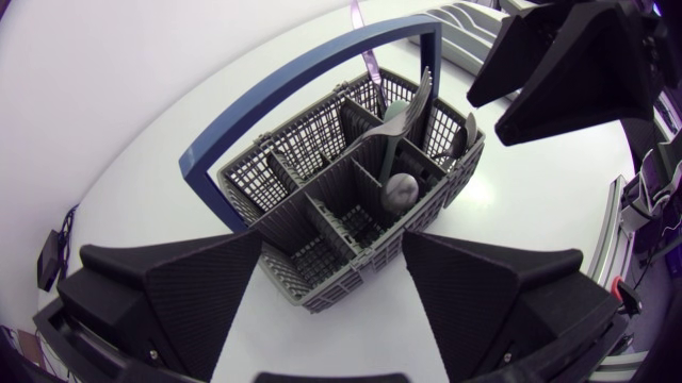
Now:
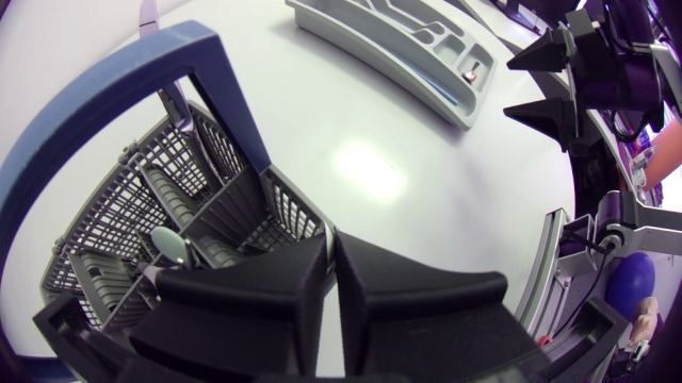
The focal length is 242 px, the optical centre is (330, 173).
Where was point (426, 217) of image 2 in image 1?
[521, 168]
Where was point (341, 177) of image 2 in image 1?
hidden
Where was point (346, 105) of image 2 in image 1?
[458, 95]
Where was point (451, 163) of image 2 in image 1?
hidden
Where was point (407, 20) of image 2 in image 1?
[489, 36]
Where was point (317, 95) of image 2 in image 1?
hidden
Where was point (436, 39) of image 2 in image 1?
hidden
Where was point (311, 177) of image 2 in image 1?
hidden
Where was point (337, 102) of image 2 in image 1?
[451, 93]
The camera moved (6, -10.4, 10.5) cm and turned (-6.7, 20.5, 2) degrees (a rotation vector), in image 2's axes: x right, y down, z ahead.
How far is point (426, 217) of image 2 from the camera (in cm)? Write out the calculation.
In image 1: (521, 168)
Lens distortion: too large to triangulate
Depth ≈ 25.9 cm
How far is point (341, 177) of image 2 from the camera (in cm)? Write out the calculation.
In image 1: hidden, so can't triangulate
Depth ≈ 26.5 cm
